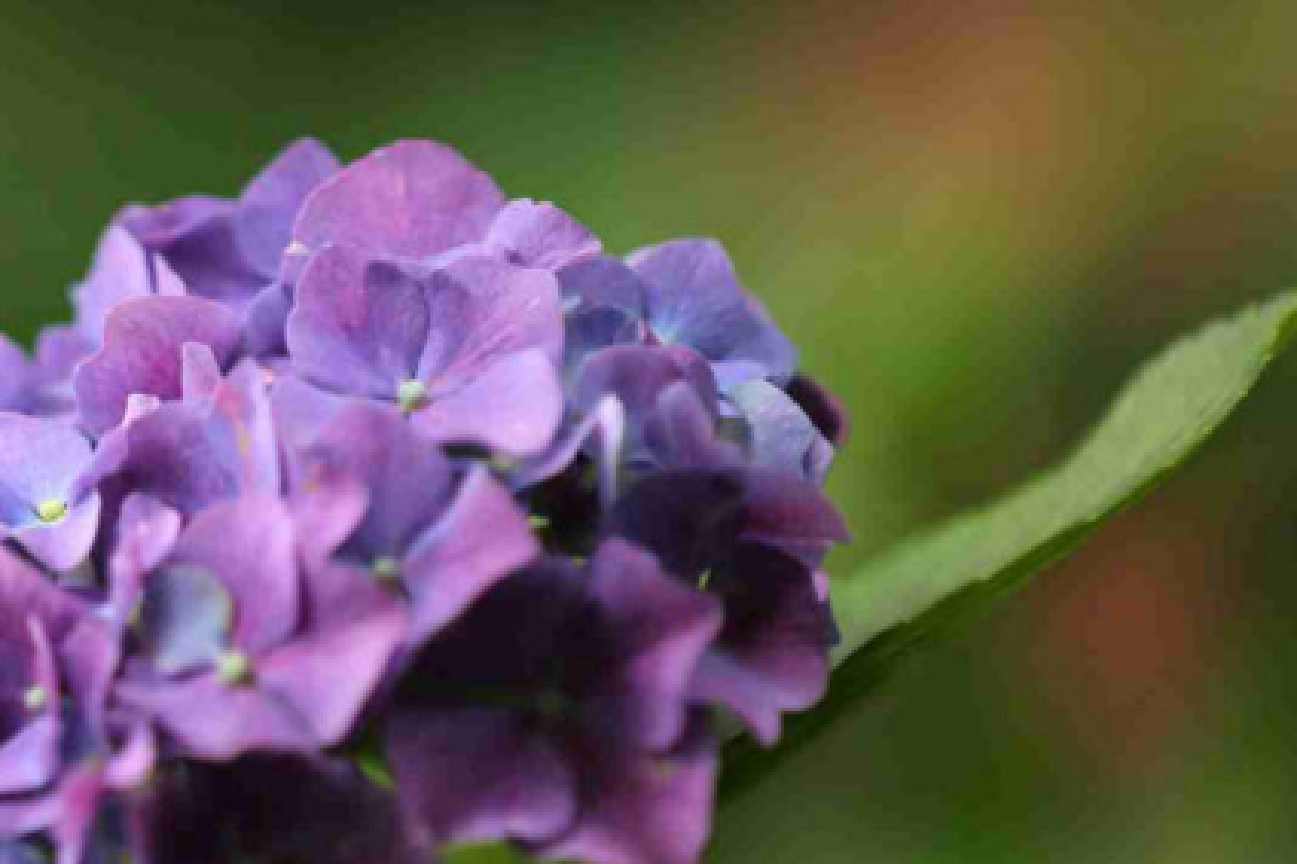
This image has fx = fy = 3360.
Compute the depth of the spot at (166, 251) in camera coordinates. A rough figure will do.
Answer: 47 centimeters
distance from camera to the green leaf @ (1060, 496)? A rough figure will do.
Answer: 49 centimeters
Looking at this photo, what's the depth of the spot at (376, 688)? A rough figure will do.
Answer: 39 centimeters
